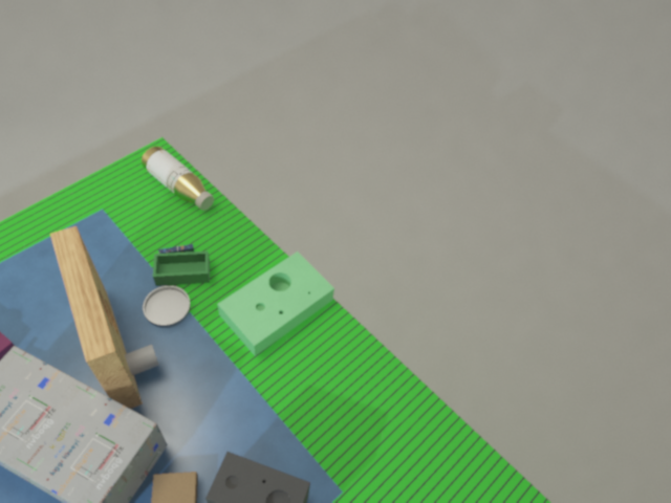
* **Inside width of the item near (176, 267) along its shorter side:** 3.4 centimeters
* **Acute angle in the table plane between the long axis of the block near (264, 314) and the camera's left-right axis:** 41 deg
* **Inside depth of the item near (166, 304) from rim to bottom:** 0.9 centimeters
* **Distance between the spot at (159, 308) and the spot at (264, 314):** 16.7 centimeters
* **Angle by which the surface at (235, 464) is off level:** 0 deg
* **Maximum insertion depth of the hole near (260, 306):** 0.9 centimeters
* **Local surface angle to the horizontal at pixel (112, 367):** 90 deg
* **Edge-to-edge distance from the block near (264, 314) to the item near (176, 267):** 5.7 centimeters
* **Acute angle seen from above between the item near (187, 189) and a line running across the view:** 43 deg
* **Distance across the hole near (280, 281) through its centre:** 3.5 centimeters
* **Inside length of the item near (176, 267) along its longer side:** 7.6 centimeters
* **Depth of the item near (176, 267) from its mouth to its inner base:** 2.4 centimeters
